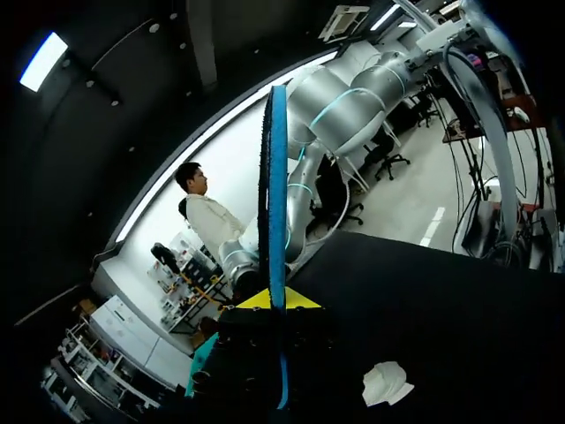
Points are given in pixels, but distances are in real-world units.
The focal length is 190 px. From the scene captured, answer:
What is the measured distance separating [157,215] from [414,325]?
3.68 metres

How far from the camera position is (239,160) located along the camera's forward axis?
311.0 centimetres

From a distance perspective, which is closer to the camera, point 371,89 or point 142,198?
point 371,89

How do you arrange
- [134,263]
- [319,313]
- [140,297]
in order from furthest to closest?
[134,263]
[140,297]
[319,313]

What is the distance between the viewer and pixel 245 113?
3098 mm

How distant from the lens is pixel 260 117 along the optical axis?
123.86 inches

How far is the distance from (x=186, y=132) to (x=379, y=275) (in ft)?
10.56

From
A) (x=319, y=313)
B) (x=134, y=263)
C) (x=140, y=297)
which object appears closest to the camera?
(x=319, y=313)

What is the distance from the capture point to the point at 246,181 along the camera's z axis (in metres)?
3.14

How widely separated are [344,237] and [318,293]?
1.070ft

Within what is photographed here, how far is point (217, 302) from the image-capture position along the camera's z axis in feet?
8.90

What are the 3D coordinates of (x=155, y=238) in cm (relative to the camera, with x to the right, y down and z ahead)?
(-232.6, 39.6, 289.7)

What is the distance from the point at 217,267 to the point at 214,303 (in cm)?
60.3

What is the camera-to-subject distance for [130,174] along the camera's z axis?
7.816 ft

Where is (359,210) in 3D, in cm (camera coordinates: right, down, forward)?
(120.1, -9.2, 266.2)

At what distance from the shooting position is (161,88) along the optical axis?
1821mm

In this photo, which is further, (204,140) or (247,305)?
(204,140)

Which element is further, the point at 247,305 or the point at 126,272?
the point at 126,272

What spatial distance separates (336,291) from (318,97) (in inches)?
24.07

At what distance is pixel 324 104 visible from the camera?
0.28 m

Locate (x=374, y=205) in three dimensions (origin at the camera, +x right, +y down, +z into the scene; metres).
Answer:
(1.336, -0.162, 2.415)

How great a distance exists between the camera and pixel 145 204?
255.1 centimetres

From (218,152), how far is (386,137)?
2845mm
